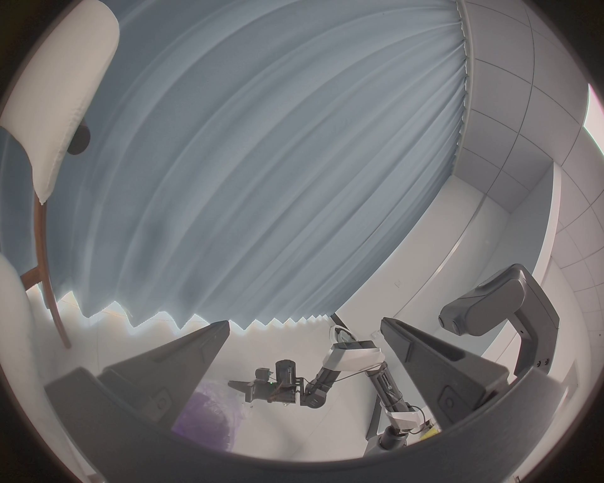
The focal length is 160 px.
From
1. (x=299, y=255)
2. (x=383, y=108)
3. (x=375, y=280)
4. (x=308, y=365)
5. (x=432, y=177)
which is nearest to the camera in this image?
(x=383, y=108)

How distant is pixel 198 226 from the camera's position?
44.6cm

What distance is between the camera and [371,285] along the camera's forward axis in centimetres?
203.7

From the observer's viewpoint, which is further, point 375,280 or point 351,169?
point 375,280

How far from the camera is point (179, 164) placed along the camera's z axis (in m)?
0.331

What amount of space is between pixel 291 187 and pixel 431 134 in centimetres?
108.1

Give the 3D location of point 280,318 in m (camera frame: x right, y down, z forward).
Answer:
(-0.188, 0.608, 1.221)

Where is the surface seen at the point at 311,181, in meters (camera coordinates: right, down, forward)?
(0.025, -0.201, 0.518)

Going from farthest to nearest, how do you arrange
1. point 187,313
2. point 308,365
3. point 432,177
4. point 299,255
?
point 432,177
point 308,365
point 299,255
point 187,313

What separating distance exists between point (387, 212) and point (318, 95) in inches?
36.18

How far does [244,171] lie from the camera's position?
17.40 inches

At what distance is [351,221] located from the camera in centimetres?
85.2

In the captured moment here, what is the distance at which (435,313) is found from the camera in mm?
1487

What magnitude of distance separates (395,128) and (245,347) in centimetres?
140.3

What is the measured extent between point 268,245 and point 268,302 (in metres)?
0.385

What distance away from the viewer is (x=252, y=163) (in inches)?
17.41

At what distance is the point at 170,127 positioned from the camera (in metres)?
0.237

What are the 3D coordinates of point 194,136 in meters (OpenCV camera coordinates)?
(-0.273, -0.265, 0.314)

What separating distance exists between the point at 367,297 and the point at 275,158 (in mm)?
2066

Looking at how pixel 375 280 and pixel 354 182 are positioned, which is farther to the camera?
pixel 375 280

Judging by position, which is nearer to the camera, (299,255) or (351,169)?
(351,169)

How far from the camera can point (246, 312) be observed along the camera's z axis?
0.876 meters

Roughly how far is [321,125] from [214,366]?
1095 mm
